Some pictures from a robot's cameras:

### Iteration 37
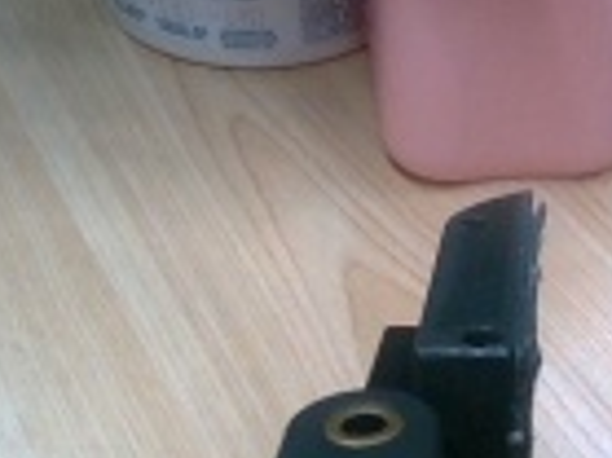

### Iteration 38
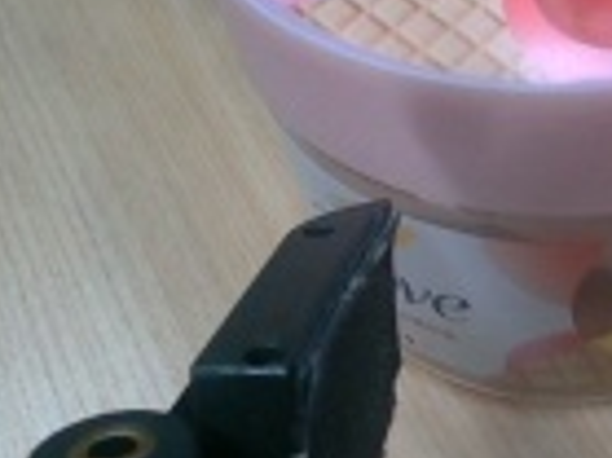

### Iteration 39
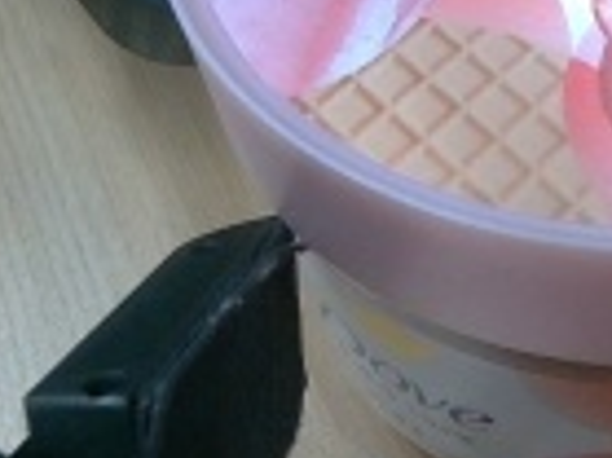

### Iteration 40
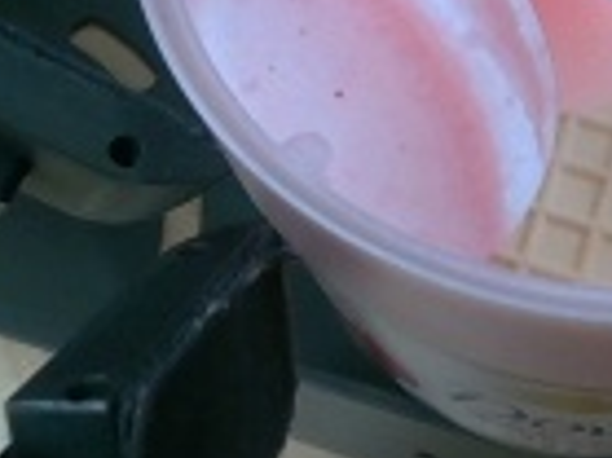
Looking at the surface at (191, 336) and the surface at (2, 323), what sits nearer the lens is the surface at (191, 336).
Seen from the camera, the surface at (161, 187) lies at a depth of ten centimetres.
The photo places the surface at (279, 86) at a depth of eight centimetres.
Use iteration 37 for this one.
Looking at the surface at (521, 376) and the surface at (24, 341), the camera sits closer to the surface at (521, 376).
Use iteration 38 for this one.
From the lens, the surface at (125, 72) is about twenty-one centimetres away.
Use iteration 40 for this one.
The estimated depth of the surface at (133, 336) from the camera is eight centimetres.
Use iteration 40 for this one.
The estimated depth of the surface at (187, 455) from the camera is eight centimetres.
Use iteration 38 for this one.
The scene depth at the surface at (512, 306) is twelve centimetres.
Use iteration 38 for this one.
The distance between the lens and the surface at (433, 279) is twelve centimetres.
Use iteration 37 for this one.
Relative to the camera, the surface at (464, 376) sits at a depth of seven centimetres.
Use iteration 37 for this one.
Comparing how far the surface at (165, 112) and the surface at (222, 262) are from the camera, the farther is the surface at (165, 112).
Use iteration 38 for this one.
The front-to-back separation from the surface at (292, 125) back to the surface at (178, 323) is seven centimetres.
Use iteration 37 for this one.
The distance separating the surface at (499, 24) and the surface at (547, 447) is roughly nine centimetres.
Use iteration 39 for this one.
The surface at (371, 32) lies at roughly eight centimetres from the camera.
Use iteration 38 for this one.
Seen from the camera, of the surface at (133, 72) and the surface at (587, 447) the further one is the surface at (133, 72).
